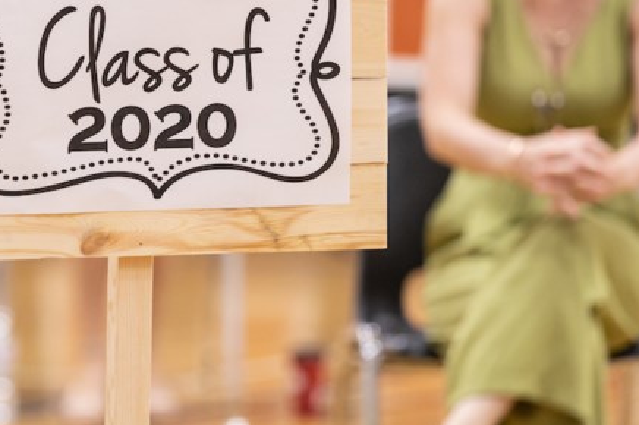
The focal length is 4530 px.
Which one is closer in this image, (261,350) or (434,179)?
(434,179)

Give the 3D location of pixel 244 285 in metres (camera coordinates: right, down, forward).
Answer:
(-0.23, 0.22, 13.83)

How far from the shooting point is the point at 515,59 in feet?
24.5

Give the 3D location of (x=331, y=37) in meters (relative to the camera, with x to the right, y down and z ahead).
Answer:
(0.01, -0.18, 4.65)

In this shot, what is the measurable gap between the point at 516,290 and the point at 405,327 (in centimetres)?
51

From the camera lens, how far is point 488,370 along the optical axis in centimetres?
684

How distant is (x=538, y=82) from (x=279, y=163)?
2841mm

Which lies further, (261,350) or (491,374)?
(261,350)

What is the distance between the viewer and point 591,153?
22.9ft

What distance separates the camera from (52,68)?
450cm

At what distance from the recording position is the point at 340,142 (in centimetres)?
465

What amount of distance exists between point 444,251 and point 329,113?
2894 millimetres

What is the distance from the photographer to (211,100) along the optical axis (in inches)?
180

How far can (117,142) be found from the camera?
4.55 meters

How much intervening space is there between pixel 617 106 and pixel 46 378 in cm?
394

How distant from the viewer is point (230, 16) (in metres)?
4.58

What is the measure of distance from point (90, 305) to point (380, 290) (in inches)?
119

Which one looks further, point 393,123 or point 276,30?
point 393,123

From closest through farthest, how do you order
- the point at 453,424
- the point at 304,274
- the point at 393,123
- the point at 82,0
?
the point at 82,0, the point at 453,424, the point at 393,123, the point at 304,274

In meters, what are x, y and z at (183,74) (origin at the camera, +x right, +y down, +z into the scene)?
(-0.14, -0.14, 4.56)

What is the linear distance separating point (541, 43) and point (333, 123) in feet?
9.46

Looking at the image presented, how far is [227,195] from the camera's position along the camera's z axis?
460cm

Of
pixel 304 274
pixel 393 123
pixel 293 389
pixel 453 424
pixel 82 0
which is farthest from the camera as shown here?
pixel 304 274
